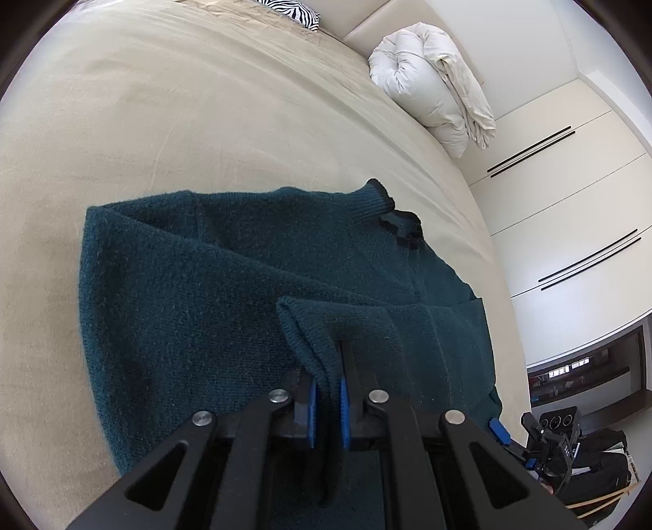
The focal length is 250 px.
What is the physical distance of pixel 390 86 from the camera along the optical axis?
0.801m

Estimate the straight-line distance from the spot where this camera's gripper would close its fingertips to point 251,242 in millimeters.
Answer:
71

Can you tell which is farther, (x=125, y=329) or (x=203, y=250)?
(x=203, y=250)

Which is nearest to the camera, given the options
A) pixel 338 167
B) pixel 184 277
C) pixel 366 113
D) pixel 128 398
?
pixel 128 398

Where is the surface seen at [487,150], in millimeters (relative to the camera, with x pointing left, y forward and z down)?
(-1455, 1700, -1199)

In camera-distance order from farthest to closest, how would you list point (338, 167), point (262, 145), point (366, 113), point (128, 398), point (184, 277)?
point (366, 113), point (338, 167), point (262, 145), point (184, 277), point (128, 398)

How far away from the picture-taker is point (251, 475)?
0.045m

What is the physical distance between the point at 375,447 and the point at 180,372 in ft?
0.266

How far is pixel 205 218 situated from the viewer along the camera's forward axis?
118 millimetres

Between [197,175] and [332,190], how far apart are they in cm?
13.0

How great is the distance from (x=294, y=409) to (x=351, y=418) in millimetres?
19

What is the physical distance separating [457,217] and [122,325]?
2.267 feet

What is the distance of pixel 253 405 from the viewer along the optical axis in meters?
0.072

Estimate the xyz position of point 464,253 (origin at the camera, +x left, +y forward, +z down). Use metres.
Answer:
(-0.307, 0.498, -0.064)

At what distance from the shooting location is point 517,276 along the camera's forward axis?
4.742 feet

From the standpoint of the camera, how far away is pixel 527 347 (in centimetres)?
130.1

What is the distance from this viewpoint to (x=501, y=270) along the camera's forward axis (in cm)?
85.3

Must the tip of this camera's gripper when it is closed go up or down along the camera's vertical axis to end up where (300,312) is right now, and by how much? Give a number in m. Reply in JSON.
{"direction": "up", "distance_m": 0.021}

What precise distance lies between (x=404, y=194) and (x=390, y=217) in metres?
0.159

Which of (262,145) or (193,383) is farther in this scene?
(262,145)

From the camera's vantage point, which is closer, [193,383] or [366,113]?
[193,383]

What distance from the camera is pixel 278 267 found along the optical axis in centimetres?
14.3

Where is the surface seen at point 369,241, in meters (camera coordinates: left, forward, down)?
(-0.036, 0.207, -0.034)

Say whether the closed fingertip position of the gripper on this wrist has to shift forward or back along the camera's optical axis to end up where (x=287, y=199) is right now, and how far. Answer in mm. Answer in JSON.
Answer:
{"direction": "forward", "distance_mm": 26}

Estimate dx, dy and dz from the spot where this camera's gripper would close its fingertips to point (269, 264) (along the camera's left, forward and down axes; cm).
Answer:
(3.2, 1.0, -4.5)

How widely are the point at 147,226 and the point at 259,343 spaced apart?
0.078 m

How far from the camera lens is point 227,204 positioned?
0.129 meters
